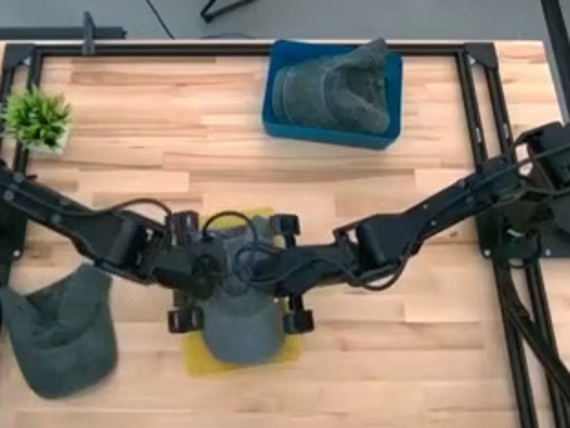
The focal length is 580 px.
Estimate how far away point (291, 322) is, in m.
0.860
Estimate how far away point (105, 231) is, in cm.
72.5
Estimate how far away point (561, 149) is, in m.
0.672
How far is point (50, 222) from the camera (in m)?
0.693
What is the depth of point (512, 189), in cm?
66.6
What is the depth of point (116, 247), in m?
0.728
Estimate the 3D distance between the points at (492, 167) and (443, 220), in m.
0.090
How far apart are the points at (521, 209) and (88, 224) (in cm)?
64.0
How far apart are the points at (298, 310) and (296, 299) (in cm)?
2.0
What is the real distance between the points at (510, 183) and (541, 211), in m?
0.255
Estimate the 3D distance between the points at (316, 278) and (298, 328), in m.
0.146
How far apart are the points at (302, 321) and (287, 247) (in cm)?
11.1
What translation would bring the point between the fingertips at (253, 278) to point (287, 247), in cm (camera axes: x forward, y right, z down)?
-5.0, 5.4, -6.1
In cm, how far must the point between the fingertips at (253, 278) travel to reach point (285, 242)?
9.7
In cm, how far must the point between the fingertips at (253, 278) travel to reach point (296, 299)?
10.1
